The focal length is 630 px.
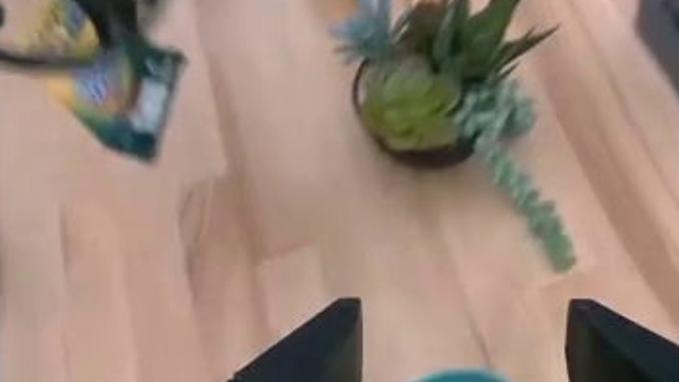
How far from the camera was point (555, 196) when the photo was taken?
43.6 centimetres

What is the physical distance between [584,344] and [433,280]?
13.36 inches

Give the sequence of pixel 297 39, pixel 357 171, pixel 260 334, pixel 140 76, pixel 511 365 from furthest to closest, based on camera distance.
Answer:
pixel 297 39 > pixel 357 171 > pixel 260 334 > pixel 511 365 > pixel 140 76

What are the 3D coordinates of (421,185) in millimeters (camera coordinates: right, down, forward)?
(61, -4, 462)

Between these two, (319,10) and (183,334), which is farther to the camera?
(319,10)

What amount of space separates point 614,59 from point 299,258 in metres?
0.285

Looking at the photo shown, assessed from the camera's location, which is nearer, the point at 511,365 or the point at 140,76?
the point at 140,76

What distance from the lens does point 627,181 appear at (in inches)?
16.92

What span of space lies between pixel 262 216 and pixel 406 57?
16.0cm

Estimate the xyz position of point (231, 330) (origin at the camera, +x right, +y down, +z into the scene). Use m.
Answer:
(-0.073, 0.097, 0.444)

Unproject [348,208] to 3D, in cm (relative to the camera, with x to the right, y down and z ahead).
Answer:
(0.8, 1.3, 46.7)

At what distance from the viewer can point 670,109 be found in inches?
17.59

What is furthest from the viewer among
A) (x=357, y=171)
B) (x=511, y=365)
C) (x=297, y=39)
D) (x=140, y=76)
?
(x=297, y=39)

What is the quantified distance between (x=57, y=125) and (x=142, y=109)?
23.4 centimetres

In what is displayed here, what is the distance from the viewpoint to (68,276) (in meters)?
0.491

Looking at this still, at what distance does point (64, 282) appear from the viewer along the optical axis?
490mm

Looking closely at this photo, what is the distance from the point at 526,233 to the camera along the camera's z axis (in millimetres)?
429

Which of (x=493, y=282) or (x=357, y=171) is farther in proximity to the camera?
(x=357, y=171)

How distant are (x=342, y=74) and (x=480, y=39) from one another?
0.157 meters

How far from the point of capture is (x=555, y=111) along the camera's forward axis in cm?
46.5

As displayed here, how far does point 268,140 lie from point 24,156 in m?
0.209

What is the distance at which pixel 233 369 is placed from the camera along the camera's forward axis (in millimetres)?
432

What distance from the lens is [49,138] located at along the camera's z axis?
1.818 ft
